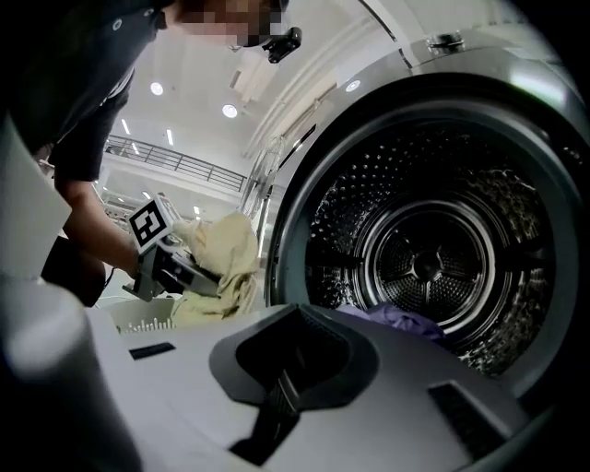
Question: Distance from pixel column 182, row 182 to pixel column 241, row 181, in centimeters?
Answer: 198.2 cm.

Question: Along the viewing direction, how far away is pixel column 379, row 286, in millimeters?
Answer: 518 mm.

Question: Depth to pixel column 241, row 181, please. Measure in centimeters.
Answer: 463.2 cm.

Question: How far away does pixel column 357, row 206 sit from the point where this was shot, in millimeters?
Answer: 489 mm.

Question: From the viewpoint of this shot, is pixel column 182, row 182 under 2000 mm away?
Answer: No.

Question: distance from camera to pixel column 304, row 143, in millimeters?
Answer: 259 mm.

